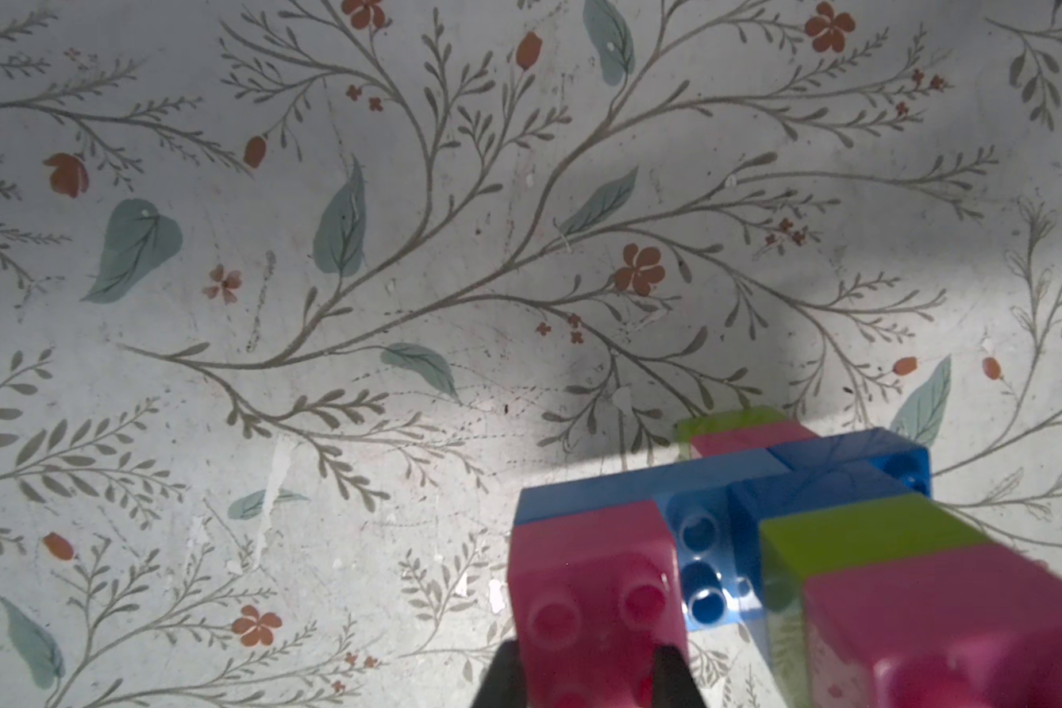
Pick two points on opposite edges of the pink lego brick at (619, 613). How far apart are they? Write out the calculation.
Real size ≈ 2.9 cm
Edges: (518, 632), (680, 603)
Apparent size = √((680 - 518)² + (632 - 603)²) = 165 px
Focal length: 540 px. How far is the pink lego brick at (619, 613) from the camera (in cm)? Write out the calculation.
Distance from the camera = focal length · real size / apparent size = 540 · 2.9 / 165 = 9.5 cm
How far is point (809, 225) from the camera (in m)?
0.172
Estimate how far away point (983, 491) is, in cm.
18.8
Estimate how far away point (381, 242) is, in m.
0.162
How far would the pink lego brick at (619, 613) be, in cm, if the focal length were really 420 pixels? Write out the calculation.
Distance from the camera = focal length · real size / apparent size = 420 · 2.9 / 165 = 7.4 cm
